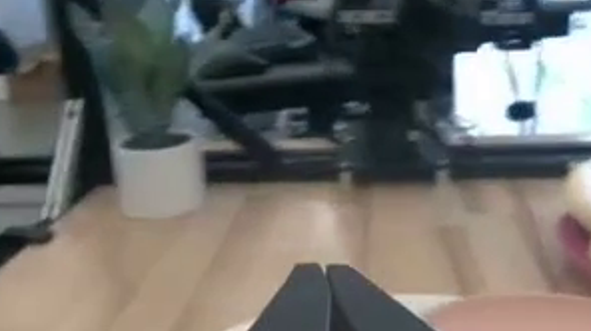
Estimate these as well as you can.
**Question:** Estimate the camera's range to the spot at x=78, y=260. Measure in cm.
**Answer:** 57.9 centimeters.

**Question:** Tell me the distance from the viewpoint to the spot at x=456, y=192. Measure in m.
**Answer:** 0.692 meters from the camera.

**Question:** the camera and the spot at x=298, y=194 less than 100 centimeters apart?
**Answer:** Yes

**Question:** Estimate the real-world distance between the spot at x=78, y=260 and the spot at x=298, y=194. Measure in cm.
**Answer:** The distance is about 24.7 centimeters.

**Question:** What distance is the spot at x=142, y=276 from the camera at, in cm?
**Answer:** 54.5 centimeters from the camera.

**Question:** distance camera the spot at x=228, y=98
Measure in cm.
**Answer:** The camera is 104.0 centimeters from the spot at x=228, y=98.

